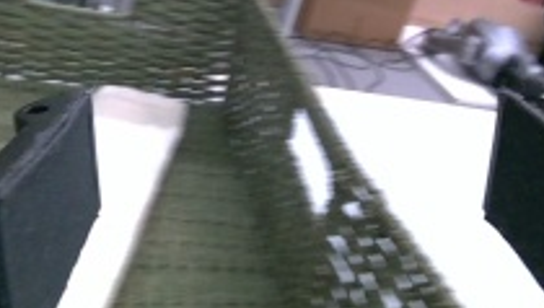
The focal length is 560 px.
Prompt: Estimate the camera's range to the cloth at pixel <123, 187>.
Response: 14.3in

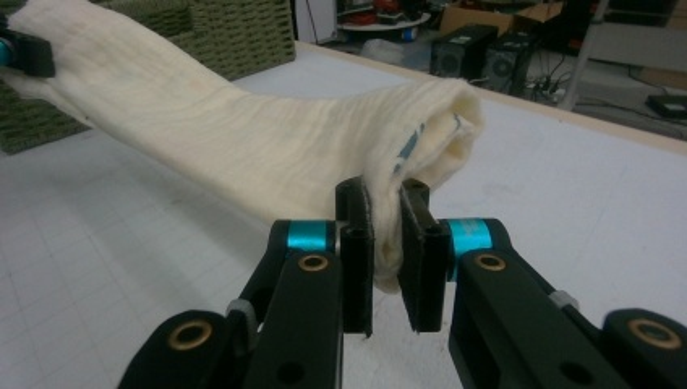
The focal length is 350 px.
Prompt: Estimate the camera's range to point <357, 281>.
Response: 3.0in

